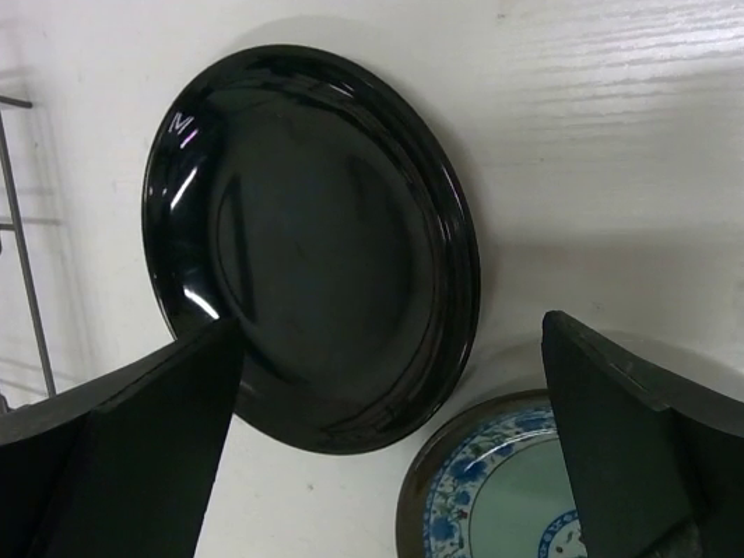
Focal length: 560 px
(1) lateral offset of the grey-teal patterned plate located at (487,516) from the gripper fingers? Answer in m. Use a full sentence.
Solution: Centering the tool tip on the grey-teal patterned plate located at (487,516) calls for a sideways translation of 0.033 meters to the right.
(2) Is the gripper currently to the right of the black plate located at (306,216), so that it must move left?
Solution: Yep
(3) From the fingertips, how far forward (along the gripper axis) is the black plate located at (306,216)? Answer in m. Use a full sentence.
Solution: To be level with the black plate located at (306,216), the gripper must still advance 0.063 meters.
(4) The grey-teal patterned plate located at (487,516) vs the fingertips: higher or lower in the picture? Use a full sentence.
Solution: The grey-teal patterned plate located at (487,516) is lower in the picture.
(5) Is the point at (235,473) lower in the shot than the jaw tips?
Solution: Yep.
